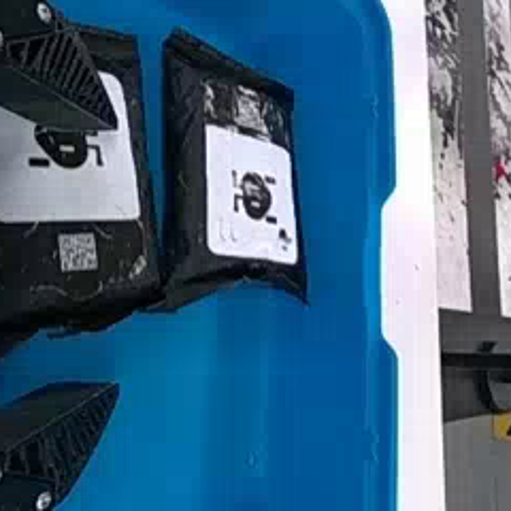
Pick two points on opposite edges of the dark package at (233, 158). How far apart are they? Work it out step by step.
Physical size ~ 12.0 cm
Endpoints: (233, 60), (233, 284)
Size in the image = 284 - 60 = 224 px
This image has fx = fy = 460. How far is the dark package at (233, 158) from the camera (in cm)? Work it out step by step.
Distance = focal length * physical size / size in the image = 460 * 12.0 / 224 = 24.6 cm
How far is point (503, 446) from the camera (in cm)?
200.0
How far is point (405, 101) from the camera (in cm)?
42.1
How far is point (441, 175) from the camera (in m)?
2.010
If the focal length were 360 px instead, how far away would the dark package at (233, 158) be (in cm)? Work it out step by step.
Distance = focal length * physical size / size in the image = 360 * 12.0 / 224 = 19.3 cm
